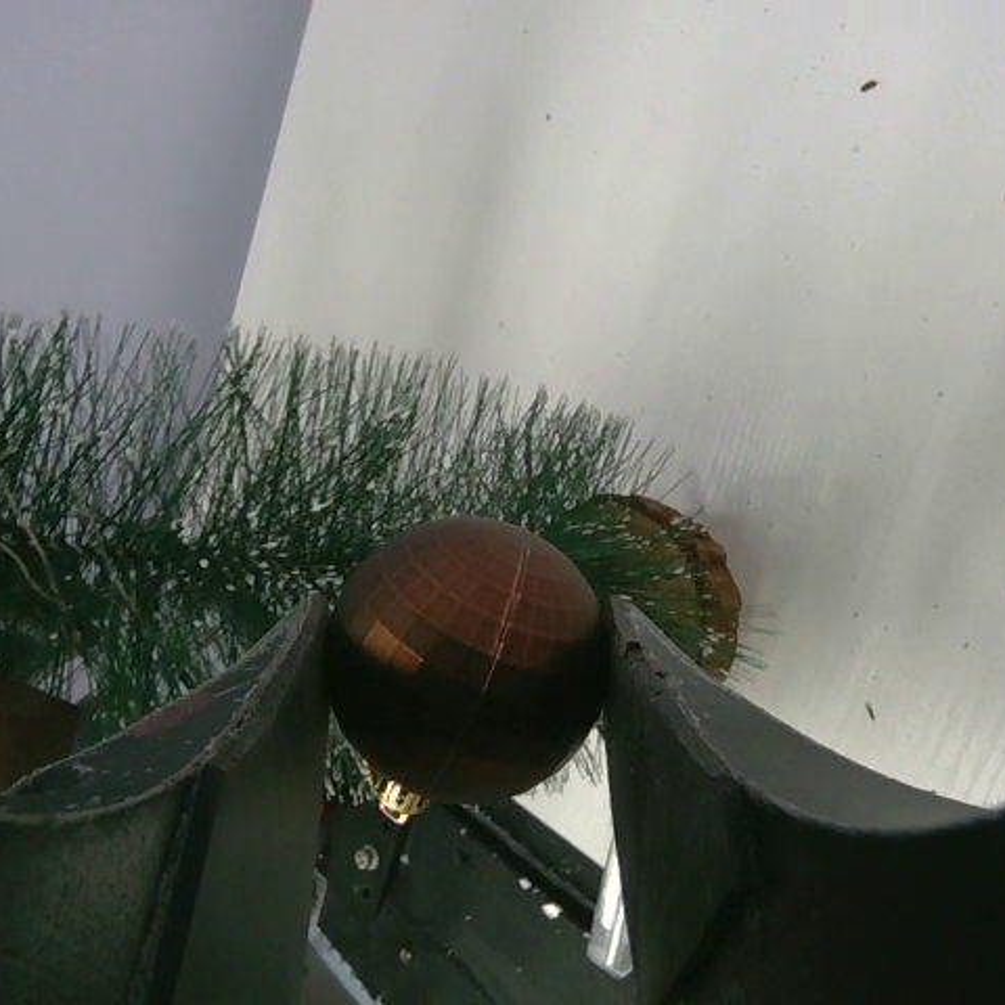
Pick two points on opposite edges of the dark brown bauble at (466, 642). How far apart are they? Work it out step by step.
Actual size ~ 4.5 cm
Edges: (466, 518), (466, 802)
Size in pixels = 802 - 518 = 284 px
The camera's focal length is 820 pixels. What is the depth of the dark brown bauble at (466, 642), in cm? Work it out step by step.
Distance from the camera = focal length * actual size / size in pixels = 820 * 4.5 / 284 = 13.0 cm
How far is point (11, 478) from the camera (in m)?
0.173
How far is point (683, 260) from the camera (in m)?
0.362
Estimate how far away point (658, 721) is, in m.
0.094
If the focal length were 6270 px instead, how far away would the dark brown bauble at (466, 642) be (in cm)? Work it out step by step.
Distance from the camera = focal length * actual size / size in pixels = 6270 * 4.5 / 284 = 99.3 cm
